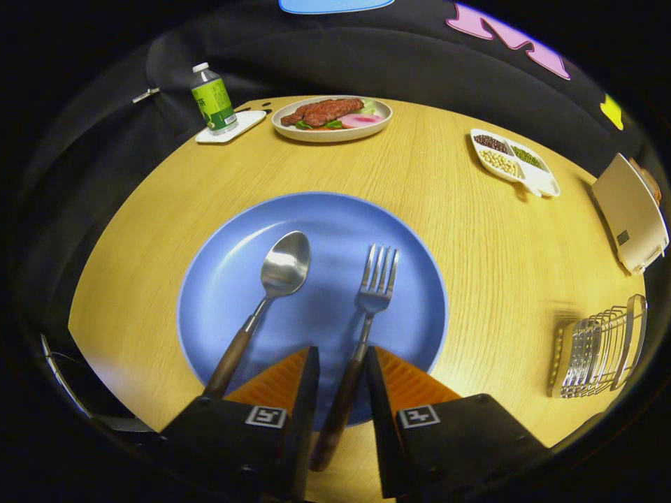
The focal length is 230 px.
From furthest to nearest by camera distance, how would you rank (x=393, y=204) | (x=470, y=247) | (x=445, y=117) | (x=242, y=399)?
(x=445, y=117)
(x=393, y=204)
(x=470, y=247)
(x=242, y=399)

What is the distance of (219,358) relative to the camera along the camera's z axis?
0.142m

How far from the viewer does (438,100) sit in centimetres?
40.0

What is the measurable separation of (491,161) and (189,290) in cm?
41.0

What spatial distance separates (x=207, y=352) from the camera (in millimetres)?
142

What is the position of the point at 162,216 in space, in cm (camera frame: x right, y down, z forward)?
(-24.3, -6.0, 25.1)

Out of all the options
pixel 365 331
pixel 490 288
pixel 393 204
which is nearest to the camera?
pixel 365 331

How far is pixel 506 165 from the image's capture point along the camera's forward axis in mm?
251

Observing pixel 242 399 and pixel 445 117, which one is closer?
pixel 242 399

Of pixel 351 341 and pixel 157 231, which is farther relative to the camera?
pixel 157 231

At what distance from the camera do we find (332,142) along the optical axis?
305 mm

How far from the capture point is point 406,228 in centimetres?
17.9

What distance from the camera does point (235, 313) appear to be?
16.6 centimetres

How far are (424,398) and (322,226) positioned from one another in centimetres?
17.3

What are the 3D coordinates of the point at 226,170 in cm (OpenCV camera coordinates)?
(-16.1, -13.8, 29.0)

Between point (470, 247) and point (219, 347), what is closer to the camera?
point (219, 347)

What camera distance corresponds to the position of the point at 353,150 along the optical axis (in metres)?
0.289

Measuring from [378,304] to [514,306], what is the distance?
131mm

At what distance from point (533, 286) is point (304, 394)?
0.750 feet

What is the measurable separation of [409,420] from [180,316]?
0.574ft

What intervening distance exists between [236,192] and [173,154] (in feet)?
0.985

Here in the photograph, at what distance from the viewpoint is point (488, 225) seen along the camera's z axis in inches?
8.10

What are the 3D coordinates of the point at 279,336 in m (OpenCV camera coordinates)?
(-0.043, 0.072, 0.157)
